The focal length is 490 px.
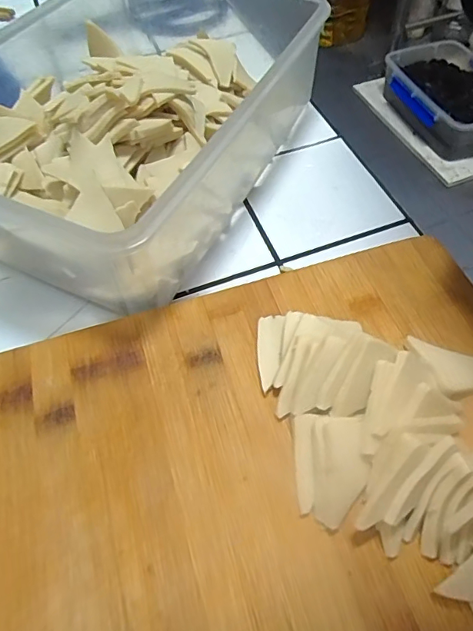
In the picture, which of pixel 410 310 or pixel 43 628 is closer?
pixel 43 628

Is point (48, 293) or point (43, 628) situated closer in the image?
point (43, 628)

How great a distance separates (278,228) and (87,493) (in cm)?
19.9

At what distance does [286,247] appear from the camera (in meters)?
0.330

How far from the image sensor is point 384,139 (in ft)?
4.730

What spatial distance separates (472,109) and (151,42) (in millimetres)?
1220

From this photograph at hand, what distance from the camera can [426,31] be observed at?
1.671 metres

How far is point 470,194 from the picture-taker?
1330mm

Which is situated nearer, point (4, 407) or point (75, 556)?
point (75, 556)

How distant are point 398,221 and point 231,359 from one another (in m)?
0.163

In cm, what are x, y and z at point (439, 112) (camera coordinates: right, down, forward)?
(57.8, -58.2, 131.5)

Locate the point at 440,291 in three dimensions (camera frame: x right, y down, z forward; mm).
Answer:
(118, -16, 281)

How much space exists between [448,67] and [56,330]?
1.622m

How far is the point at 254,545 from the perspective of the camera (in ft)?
0.724

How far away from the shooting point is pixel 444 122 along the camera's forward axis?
1317 mm

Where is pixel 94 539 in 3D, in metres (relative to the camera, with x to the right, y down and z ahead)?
(-0.059, 0.092, 0.223)

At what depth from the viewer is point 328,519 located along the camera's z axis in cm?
22.1

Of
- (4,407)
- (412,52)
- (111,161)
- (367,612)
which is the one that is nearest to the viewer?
(367,612)

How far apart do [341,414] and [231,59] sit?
313 millimetres

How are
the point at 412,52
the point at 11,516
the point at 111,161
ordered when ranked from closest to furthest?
1. the point at 11,516
2. the point at 111,161
3. the point at 412,52

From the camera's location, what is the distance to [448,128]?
1350 millimetres

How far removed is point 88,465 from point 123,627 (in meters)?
0.065

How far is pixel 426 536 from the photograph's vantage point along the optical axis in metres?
0.214
